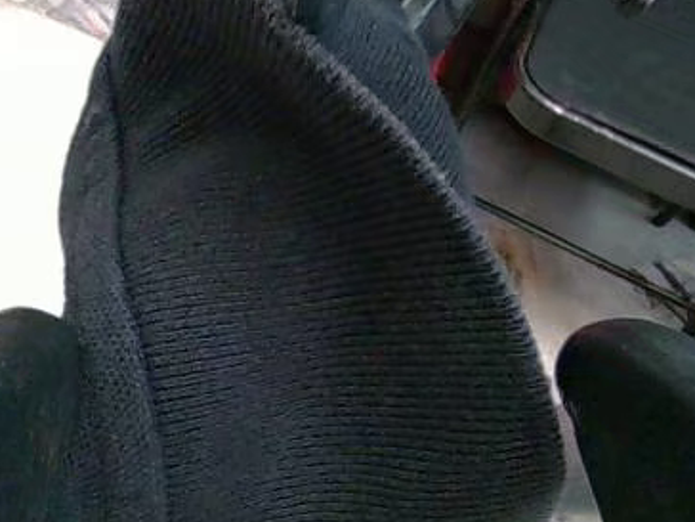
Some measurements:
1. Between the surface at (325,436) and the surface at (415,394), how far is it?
0.5 inches.
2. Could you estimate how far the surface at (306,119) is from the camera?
3.5 inches.
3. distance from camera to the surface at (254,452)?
3.8 inches.
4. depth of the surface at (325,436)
3.8 inches.
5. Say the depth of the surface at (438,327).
3.5 inches.
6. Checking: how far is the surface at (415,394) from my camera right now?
3.6 inches.
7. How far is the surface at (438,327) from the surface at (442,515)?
0.9 inches.
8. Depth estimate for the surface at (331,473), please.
3.8 inches.
